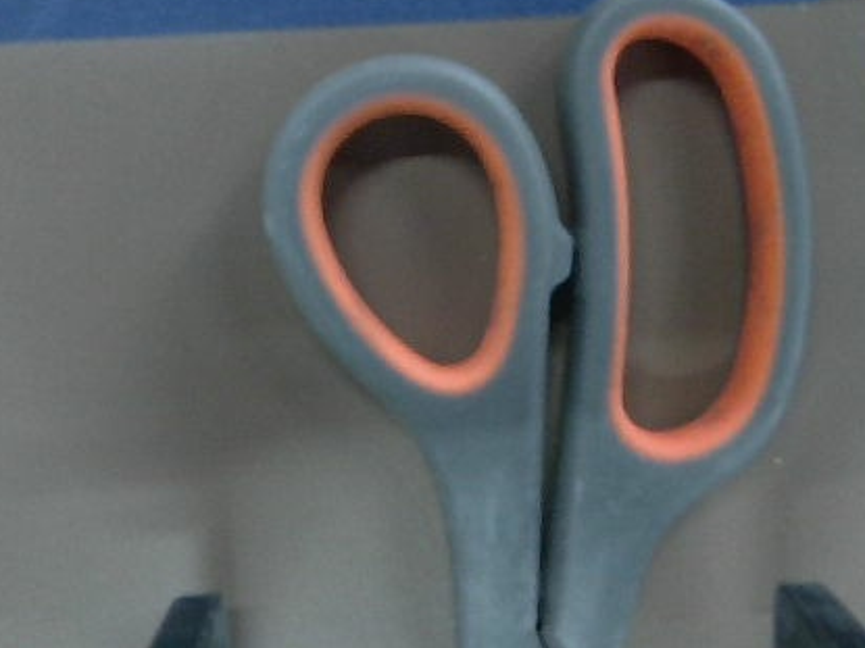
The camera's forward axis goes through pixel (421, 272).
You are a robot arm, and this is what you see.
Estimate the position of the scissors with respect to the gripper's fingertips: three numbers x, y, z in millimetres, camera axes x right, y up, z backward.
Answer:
(7, 8, 15)
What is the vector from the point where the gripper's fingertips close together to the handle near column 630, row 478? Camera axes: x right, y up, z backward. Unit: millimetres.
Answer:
(18, 27, 18)
